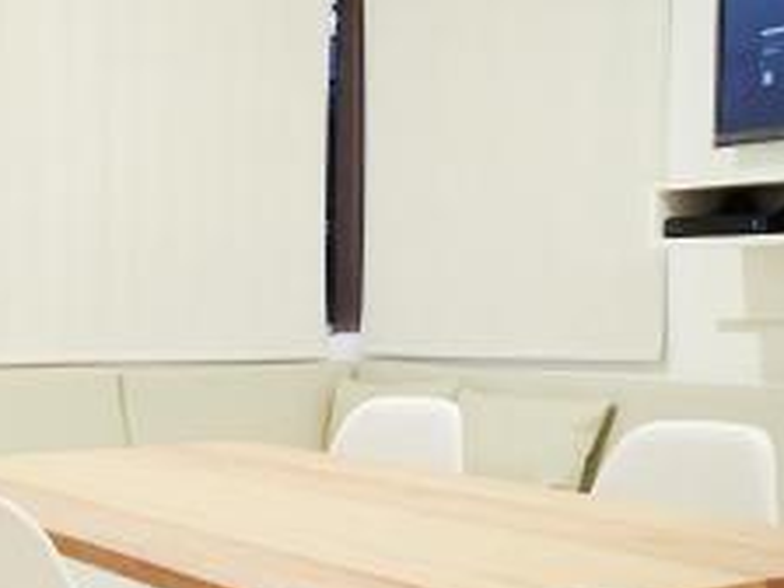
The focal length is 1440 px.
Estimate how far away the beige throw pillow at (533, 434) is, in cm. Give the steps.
Edges: (457, 400), (611, 412)
Actual size: about 39.0 cm
Apparent size = sqrt((611 - 457)^2 + (412 - 400)^2) = 154 px
Distance = focal length * actual size / apparent size = 1440 * 39.0 / 154 = 364.7 cm
